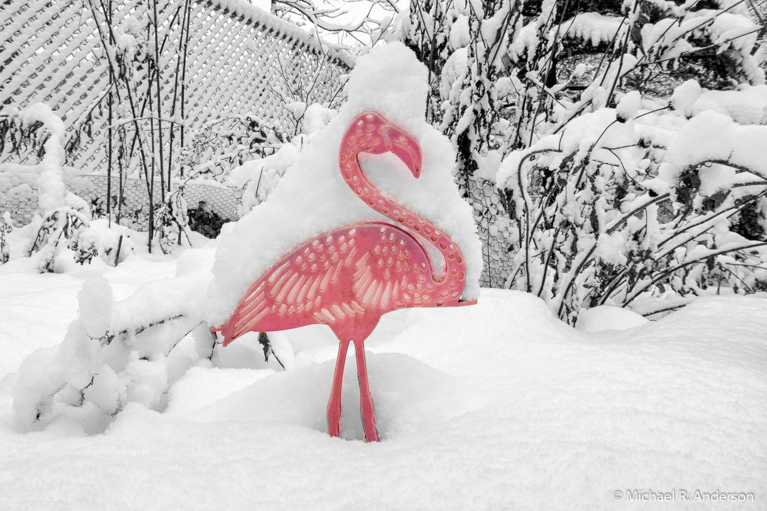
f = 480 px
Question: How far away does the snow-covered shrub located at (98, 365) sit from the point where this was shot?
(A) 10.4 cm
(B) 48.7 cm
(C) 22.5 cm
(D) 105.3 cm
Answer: (D) 105.3 cm

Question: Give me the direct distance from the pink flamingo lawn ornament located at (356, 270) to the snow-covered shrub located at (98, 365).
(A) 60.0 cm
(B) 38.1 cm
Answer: (A) 60.0 cm

